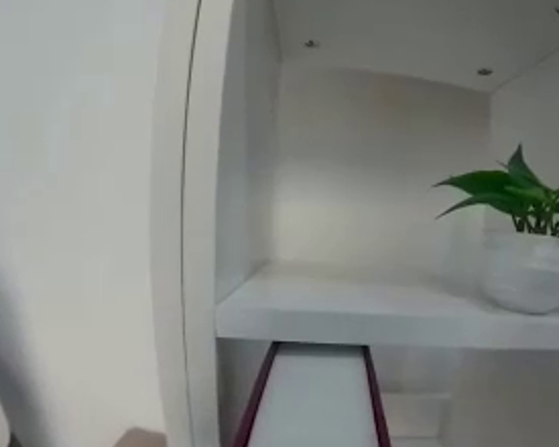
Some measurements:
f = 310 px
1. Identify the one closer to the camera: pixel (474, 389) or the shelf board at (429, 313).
shelf board at (429, 313)
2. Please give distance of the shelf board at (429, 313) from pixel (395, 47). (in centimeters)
28.4
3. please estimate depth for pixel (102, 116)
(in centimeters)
46.8
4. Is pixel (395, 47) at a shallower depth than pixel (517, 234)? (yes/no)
no
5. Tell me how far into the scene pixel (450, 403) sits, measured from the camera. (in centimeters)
33.9
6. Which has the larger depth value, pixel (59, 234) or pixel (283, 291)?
pixel (59, 234)
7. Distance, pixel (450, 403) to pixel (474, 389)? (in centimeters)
6.6
